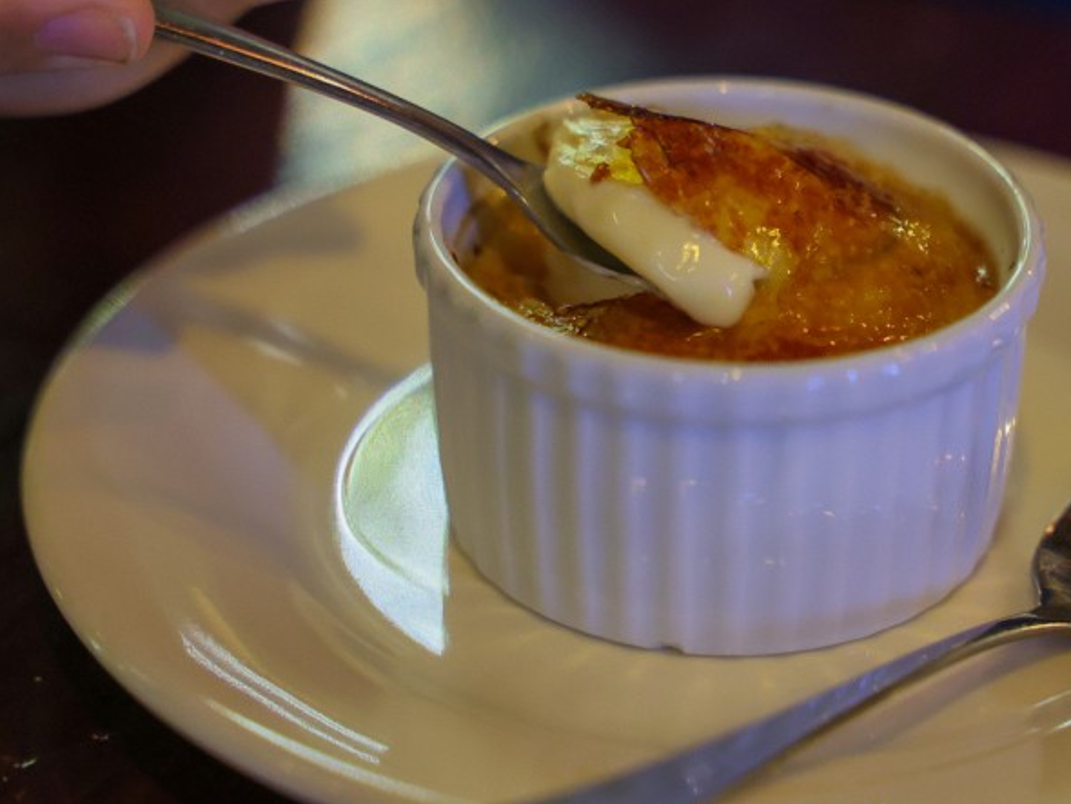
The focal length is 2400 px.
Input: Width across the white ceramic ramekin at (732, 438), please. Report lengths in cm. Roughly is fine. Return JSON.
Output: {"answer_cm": 8}
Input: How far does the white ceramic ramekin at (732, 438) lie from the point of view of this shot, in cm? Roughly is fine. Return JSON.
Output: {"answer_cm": 33}
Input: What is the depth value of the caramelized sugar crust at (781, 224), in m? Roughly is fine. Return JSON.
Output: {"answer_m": 0.35}
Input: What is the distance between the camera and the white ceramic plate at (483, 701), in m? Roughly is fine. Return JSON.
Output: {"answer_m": 0.33}
